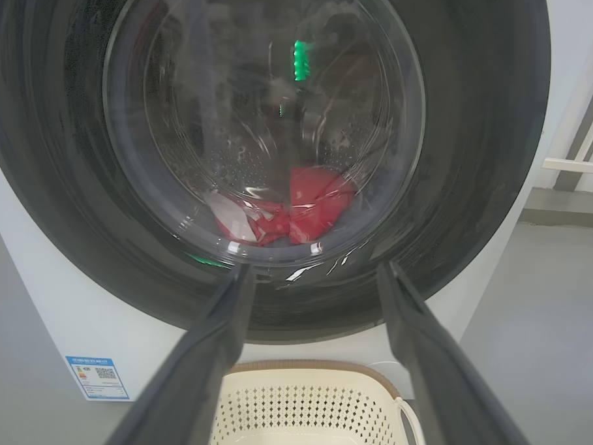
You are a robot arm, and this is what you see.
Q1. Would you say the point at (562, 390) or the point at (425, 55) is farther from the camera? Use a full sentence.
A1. Ranking the point at (562, 390) and the point at (425, 55) by depth, the farther comes out as the point at (562, 390).

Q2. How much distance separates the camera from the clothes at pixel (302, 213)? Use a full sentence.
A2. Measured from the camera, the clothes at pixel (302, 213) is 421 millimetres away.

